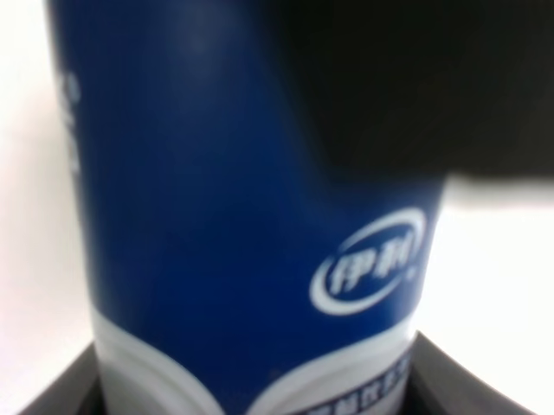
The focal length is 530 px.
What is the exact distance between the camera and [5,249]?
0.913 ft

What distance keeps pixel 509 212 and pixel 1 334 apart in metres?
0.344

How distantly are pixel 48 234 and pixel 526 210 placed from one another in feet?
1.089

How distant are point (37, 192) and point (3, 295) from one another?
0.056 metres

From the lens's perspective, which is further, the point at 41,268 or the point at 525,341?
the point at 525,341

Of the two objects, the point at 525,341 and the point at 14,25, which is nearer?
the point at 14,25

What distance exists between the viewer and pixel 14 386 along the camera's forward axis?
275 mm

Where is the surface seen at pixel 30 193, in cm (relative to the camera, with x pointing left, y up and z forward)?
(13.2, 1.3, 28.1)

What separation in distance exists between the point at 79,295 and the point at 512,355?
0.963 ft

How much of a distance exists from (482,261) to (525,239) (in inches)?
1.69

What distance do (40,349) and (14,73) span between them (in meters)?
0.146

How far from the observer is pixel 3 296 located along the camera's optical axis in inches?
10.91

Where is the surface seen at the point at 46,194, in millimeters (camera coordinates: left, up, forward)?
(125, 13, 284)

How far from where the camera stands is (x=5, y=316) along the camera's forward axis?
278 mm

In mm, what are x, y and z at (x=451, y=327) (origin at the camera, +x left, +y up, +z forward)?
(-116, -75, 367)

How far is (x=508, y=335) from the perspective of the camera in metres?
0.382

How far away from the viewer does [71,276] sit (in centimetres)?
28.7

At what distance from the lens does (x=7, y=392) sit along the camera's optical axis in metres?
0.273

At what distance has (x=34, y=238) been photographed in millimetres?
283

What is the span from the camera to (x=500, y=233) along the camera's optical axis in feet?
1.291
